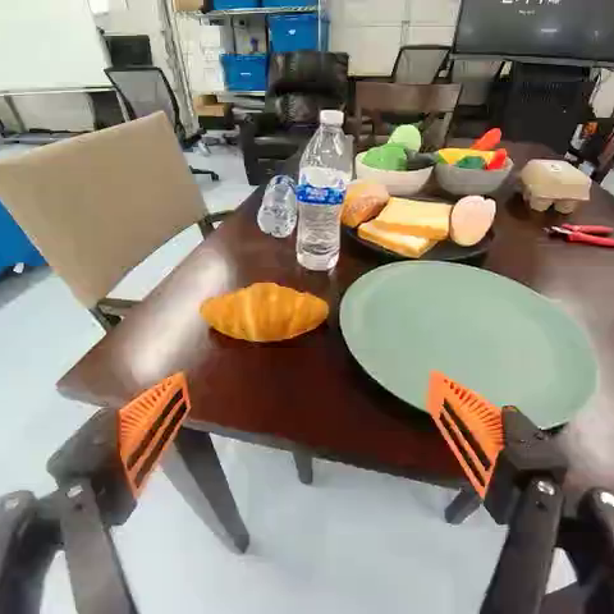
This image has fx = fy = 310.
What's the physical length of the croissant at (262, 312) (cm)? Round it.
14

